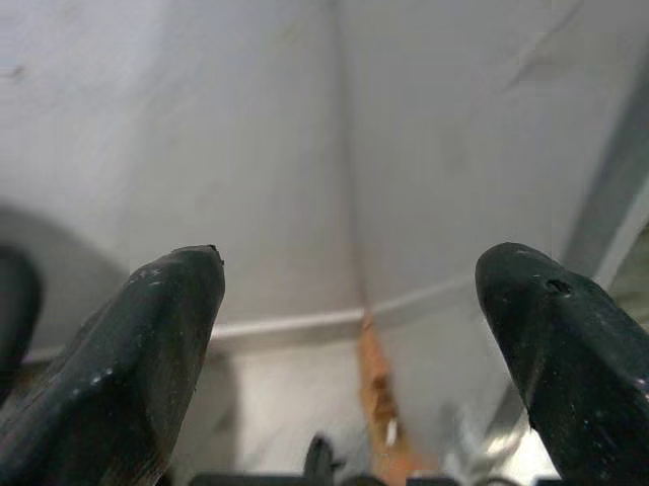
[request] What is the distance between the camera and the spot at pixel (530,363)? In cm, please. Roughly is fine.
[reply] 8 cm.
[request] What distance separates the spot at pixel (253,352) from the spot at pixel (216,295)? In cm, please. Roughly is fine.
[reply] 88 cm.
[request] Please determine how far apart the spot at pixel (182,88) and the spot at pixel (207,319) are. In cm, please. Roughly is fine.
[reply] 52 cm.
